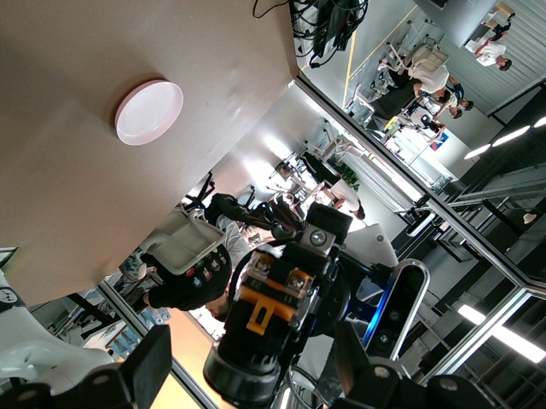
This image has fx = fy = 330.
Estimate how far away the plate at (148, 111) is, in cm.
77.0
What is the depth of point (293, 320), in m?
0.190
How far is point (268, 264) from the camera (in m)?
0.197
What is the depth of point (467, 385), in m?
0.098
